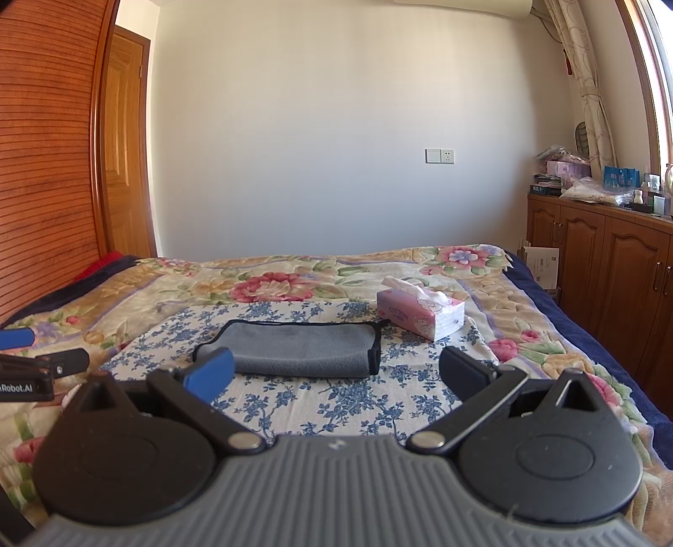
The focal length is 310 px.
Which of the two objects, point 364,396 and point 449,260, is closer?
point 364,396

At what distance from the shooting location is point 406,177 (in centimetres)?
176.8

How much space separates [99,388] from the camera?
0.063 meters

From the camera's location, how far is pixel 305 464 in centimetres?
4.9

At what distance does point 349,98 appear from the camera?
166.1 centimetres

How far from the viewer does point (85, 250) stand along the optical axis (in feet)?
2.908

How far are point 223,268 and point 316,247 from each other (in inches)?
34.80

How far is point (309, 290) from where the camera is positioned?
899 mm

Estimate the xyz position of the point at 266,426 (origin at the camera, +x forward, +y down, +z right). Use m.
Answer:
(0.345, 0.185, -0.089)

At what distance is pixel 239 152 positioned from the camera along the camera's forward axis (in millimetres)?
1818

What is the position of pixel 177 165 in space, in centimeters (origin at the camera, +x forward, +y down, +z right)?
(187.1, -76.5, -112.1)

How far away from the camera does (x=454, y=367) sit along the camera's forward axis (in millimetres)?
104

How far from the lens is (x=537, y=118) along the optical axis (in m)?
1.526

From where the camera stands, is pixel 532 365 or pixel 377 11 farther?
pixel 377 11

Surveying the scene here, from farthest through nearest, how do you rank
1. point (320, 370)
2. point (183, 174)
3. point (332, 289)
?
point (183, 174) > point (332, 289) > point (320, 370)

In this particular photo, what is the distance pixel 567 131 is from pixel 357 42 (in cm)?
150.0

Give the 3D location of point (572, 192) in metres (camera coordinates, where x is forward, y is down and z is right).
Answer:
(1.184, -0.411, 1.161)

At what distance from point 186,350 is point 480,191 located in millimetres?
1799

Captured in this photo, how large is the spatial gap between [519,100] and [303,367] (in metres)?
2.042

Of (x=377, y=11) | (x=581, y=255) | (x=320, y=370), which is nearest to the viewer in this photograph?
(x=320, y=370)

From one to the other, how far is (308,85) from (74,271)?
1618 millimetres

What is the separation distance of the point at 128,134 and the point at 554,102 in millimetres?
2879

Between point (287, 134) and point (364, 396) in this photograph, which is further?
point (287, 134)
